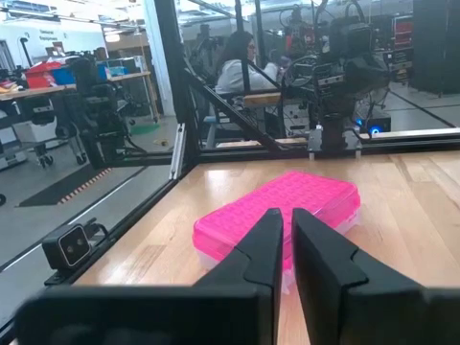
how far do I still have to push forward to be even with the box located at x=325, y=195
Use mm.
Estimated 275 mm.
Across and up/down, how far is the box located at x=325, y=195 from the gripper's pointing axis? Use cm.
Move 7.4 cm right and 11.8 cm down.
